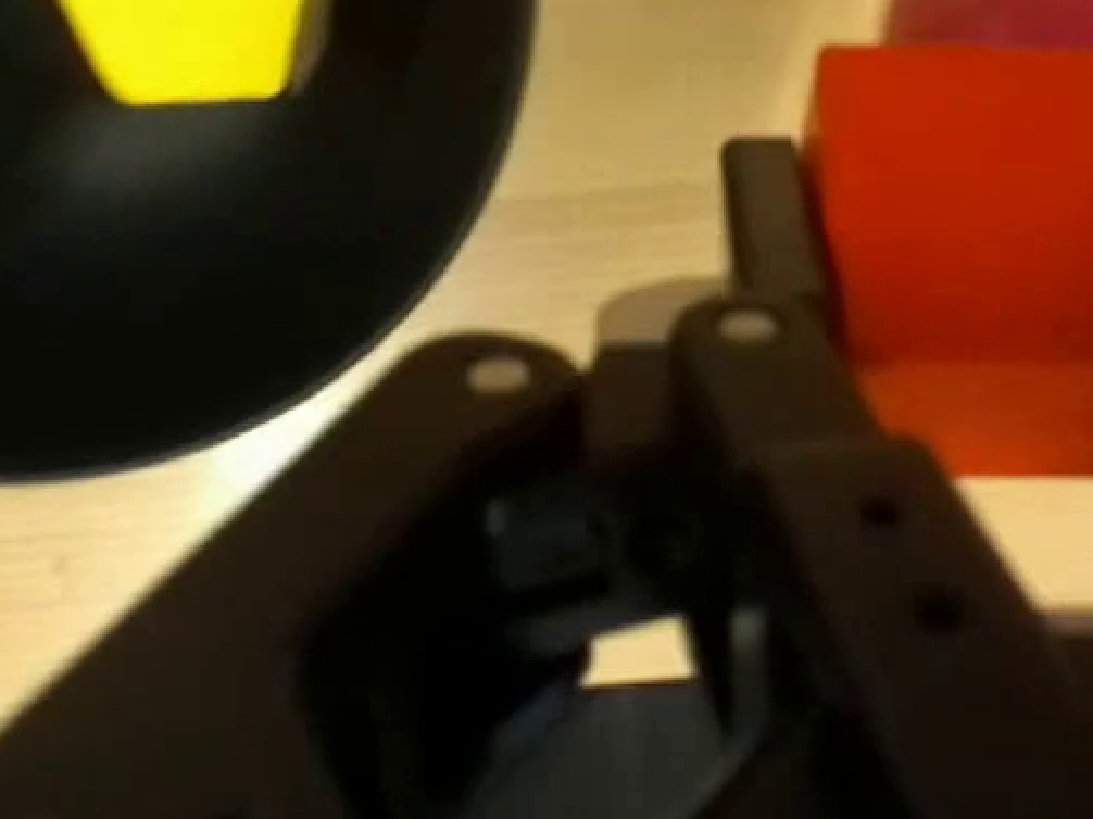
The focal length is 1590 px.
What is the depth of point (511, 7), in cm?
24.4
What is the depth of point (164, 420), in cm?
27.0
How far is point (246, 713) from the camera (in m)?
0.085
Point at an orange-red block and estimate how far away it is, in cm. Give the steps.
Location: (1007, 222)
Edges: (979, 48), (1042, 474)
Size in pixels = √((1042 − 979)² + (474 − 48)²) = 431 px
Real size ≈ 4.4 cm
Distance = focal length × real size ÷ size in pixels = 1590 × 4.4 ÷ 431 = 16.2 cm
